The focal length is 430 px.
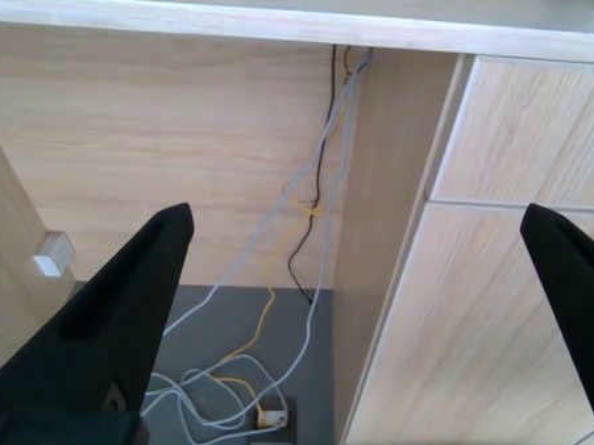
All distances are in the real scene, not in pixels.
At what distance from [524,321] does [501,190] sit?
24.5 cm

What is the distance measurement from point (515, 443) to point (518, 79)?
0.788 metres

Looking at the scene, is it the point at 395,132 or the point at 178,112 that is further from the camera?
the point at 178,112

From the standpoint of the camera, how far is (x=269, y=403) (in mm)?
1043

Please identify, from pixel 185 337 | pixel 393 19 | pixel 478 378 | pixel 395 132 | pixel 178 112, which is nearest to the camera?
pixel 393 19

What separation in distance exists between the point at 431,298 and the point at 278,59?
1.687 ft

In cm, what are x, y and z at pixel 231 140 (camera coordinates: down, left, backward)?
(-16.7, 13.4, -91.7)

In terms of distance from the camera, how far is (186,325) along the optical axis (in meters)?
1.179

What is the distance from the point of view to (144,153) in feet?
3.143

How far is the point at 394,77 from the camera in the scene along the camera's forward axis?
504 millimetres

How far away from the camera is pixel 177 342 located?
1.149 metres

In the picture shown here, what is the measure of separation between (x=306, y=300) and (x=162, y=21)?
99.6cm

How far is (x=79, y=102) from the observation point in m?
0.881

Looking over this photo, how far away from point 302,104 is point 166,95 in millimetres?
260

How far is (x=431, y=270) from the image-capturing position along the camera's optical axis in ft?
1.489

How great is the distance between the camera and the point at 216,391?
106.5 centimetres

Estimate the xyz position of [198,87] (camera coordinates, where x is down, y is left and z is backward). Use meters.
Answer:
(-0.251, 0.184, -0.841)

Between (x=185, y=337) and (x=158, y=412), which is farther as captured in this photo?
(x=185, y=337)

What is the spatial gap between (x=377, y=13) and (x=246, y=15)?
8.2 cm

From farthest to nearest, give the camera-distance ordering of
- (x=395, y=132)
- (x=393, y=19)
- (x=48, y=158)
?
(x=48, y=158), (x=395, y=132), (x=393, y=19)

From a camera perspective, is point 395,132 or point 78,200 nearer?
point 395,132

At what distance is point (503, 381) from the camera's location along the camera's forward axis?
2.038ft

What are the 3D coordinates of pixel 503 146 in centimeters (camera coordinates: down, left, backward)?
(-5.9, -16.4, -33.3)
